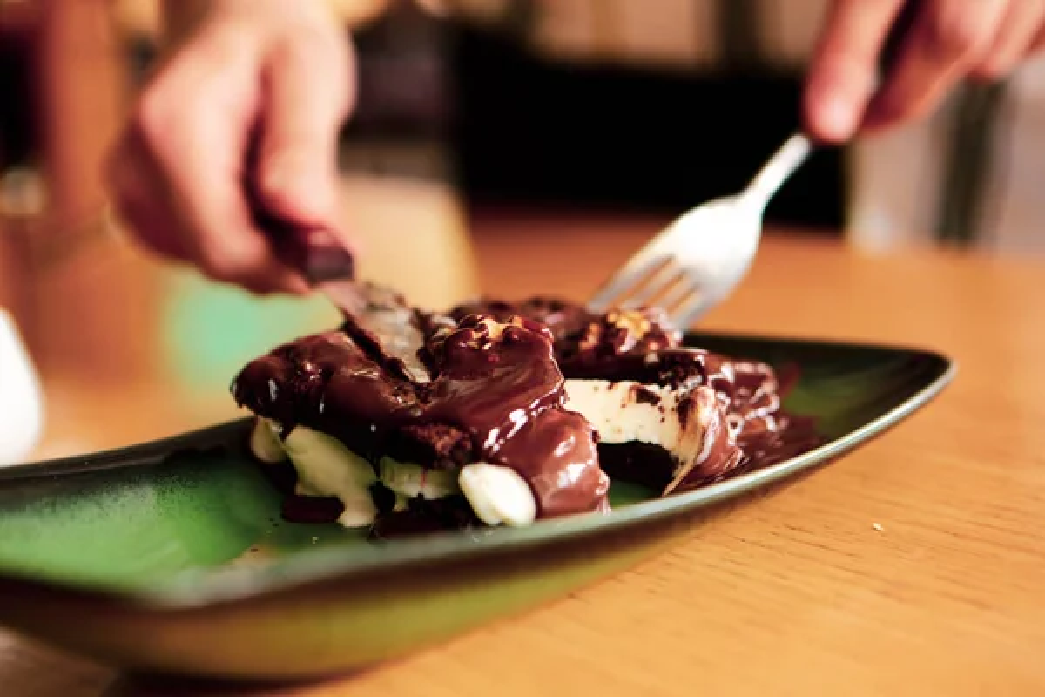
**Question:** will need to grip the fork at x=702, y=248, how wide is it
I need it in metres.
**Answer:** 0.024

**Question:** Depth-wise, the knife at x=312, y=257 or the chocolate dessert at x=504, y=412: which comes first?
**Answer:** chocolate dessert

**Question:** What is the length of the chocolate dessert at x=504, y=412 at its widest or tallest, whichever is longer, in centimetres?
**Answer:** 12.3

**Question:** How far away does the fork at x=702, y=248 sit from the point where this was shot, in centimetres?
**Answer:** 46.8

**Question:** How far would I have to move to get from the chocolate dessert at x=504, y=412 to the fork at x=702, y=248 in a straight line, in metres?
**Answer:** 0.129

